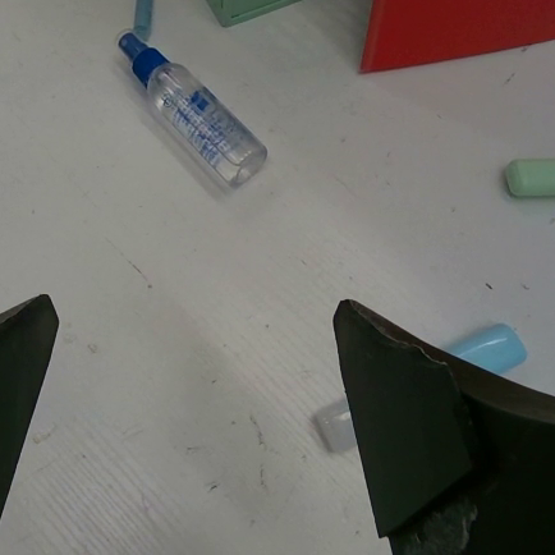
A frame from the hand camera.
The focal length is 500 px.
Input: How far would the fingers have to move in a straight line to touch the blue-capped marker @ (477,351)? Answer in a sentence.
Output: The blue-capped marker @ (477,351) lies roughly 19.2 centimeters from the fingertips.
